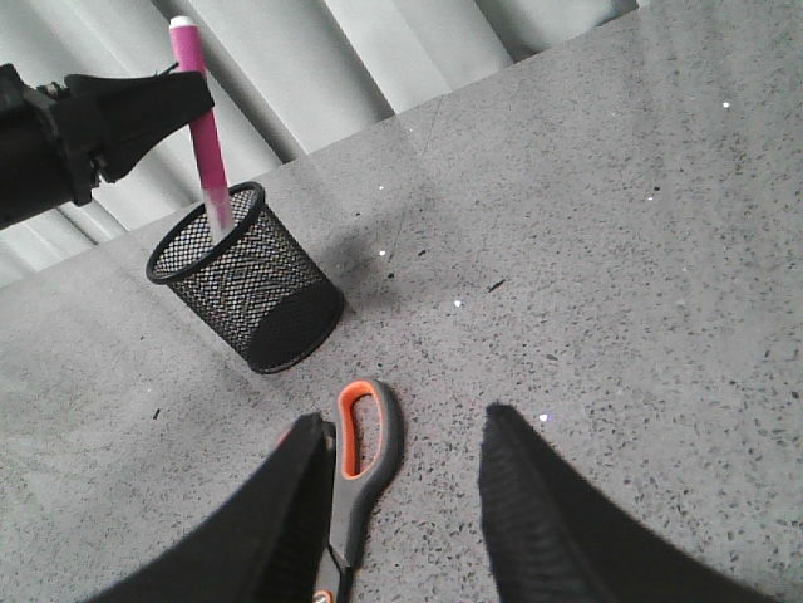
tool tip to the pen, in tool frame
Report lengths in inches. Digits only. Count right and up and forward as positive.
(-4.8, +3.1, +11.1)
